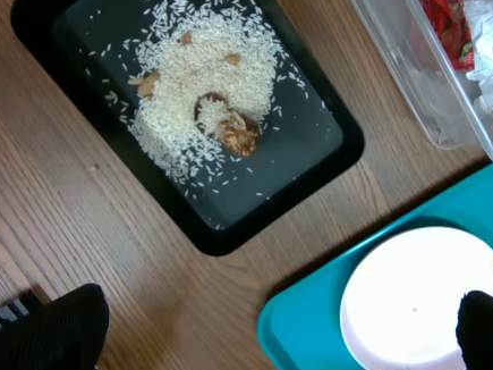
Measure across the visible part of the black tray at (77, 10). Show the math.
Physical size ≈ 20.0 cm
Opposite edges: (109, 145), (275, 4)
Size in pixels = √((275 - 109)² + (145 - 4)²) = 218 px
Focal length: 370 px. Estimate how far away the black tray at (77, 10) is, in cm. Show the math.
Depth = focal length · physical size / size in pixels = 370 · 20.0 / 218 = 33.9 cm
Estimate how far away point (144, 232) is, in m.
0.371
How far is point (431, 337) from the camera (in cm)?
42.2
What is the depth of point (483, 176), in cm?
38.2
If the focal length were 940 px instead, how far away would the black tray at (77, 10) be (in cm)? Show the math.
Depth = focal length · physical size / size in pixels = 940 · 20.0 / 218 = 86.2 cm
